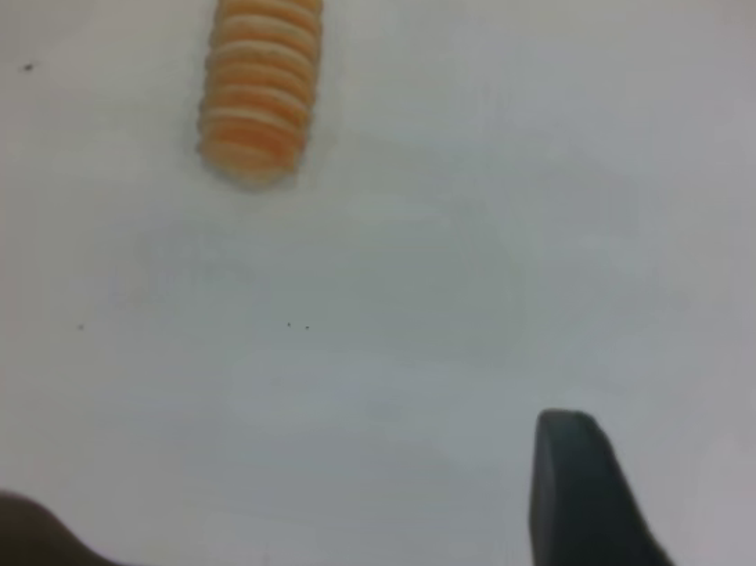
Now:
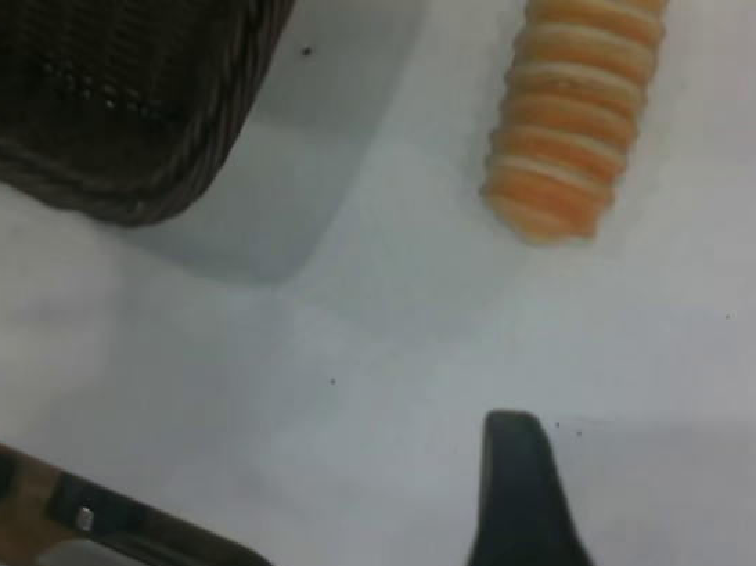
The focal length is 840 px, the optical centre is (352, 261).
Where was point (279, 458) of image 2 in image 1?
[32, 405]
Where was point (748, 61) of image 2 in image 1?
[386, 52]
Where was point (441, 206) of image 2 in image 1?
[165, 173]
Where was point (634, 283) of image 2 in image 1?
[332, 210]
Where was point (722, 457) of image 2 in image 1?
[419, 326]
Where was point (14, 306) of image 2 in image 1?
out of view
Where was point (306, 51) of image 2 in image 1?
[27, 67]
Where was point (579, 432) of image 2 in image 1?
[307, 329]
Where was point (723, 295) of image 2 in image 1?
[399, 210]
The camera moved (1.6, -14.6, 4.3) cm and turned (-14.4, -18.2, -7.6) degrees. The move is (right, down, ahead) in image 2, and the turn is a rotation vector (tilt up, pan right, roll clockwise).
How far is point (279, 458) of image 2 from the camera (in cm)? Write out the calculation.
Match in image 1: (32, 405)
Lens distortion: small
Corrected for the turn = (32, 405) rotated by (14.4, 18.2, 7.6) degrees = (313, 165)
Disparity in y = 165 - 458 = -293 px
Pixels from centre = 165 - 261 = -96 px
Depth = (focal length * move down - pixels from centre * move ahead) / disparity = (840 * (-14.6) - (-96) * 4.3) / (-293) = (-12264 - (-412.8)) / (-293) = -11851.2 / (-293) = 40.4 cm
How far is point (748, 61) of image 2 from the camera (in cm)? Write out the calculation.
Match in image 1: (386, 52)
Lens distortion: small
Corrected for the turn = (386, 52) rotated by (14.4, 18.2, 7.6) degrees = (736, -193)
Disparity in y = -193 - 61 = -254 px
Pixels from centre = -193 - 261 = -454 px
Depth = (focal length * move down - pixels from centre * move ahead) / disparity = (840 * (-14.6) - (-454) * 4.3) / (-254) = (-12264 - (-1952.2)) / (-254) = -10311.8 / (-254) = 40.6 cm
